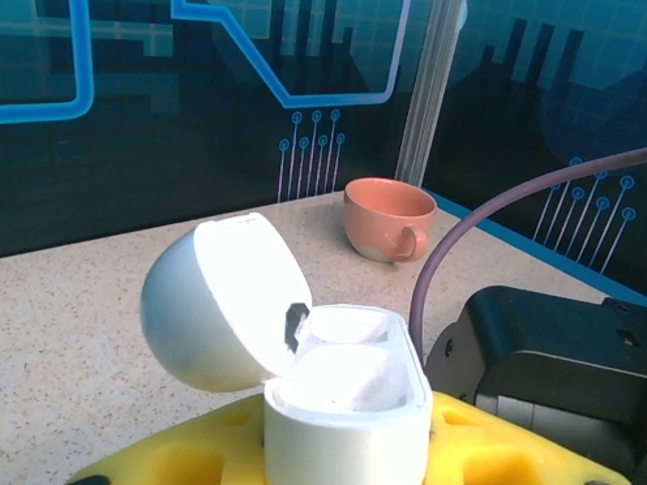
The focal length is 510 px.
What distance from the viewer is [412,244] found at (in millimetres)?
586

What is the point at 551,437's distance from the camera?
14.4 cm

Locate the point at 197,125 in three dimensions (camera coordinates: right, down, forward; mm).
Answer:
(-155, -144, 628)

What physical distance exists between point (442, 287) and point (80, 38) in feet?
1.555

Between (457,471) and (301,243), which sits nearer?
(457,471)

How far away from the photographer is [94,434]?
36.5 cm

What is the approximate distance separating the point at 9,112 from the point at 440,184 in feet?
2.156

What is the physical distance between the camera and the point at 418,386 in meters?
0.067

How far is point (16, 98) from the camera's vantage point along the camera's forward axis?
0.490 meters

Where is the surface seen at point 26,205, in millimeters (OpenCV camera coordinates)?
(-312, -39, 539)

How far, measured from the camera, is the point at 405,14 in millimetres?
770

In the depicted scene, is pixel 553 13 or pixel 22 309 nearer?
pixel 22 309

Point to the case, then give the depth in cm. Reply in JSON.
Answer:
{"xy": [345, 434], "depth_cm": 5.4}

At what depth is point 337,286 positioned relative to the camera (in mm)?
581

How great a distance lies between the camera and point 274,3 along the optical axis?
2.041 feet

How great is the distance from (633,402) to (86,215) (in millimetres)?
577

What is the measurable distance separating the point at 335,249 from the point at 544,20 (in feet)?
1.447

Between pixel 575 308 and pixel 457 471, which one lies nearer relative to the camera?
pixel 457 471
